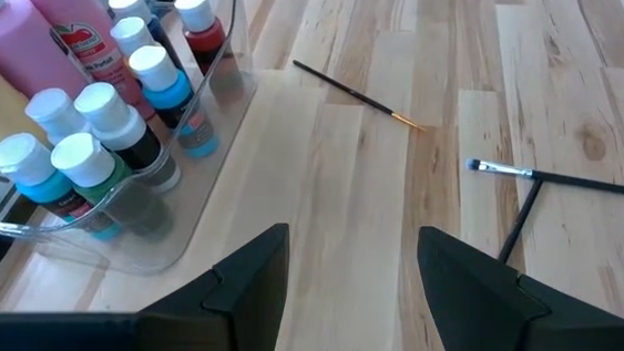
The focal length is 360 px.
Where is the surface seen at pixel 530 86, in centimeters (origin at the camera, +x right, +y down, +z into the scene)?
(20.9, -8.5, 33.6)

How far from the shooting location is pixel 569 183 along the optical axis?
0.897 ft

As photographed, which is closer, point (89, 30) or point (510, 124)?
point (89, 30)

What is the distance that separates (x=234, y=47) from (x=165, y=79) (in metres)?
0.091

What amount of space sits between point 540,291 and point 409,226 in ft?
0.696

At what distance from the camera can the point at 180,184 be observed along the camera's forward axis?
319mm

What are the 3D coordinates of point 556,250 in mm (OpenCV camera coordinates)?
(176, 54, 248)

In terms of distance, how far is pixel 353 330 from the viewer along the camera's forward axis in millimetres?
236

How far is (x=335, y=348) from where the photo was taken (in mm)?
231

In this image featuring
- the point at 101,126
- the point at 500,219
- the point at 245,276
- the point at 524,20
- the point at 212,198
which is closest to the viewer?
the point at 245,276

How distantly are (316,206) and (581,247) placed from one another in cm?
19.6

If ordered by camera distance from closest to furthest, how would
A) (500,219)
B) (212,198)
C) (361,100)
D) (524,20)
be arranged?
(500,219)
(212,198)
(361,100)
(524,20)

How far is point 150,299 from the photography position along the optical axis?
0.265 meters

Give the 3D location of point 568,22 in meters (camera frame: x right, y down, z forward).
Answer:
(0.278, -0.166, 0.381)

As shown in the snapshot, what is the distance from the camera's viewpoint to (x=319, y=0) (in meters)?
0.455

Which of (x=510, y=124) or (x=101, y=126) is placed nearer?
(x=101, y=126)

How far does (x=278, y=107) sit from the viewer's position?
359 mm

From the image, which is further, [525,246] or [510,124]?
[510,124]

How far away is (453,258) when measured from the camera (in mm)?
80

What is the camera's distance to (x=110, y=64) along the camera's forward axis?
0.308 metres

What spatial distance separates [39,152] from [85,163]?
0.037 meters

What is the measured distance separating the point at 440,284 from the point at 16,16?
29.5 centimetres

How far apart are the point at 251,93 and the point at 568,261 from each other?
31.1cm
